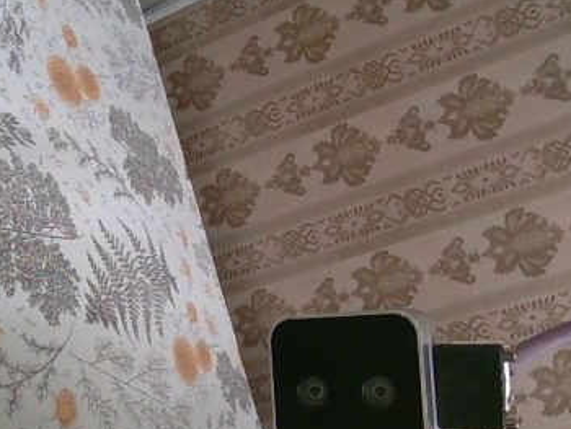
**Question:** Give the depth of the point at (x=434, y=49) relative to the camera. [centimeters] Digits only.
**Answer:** 67.7

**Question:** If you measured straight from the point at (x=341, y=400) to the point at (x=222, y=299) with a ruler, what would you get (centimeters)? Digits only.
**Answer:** 48.9

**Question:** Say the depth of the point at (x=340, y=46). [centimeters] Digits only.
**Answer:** 70.3

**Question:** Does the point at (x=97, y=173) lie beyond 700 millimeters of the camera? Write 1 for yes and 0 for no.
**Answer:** 0

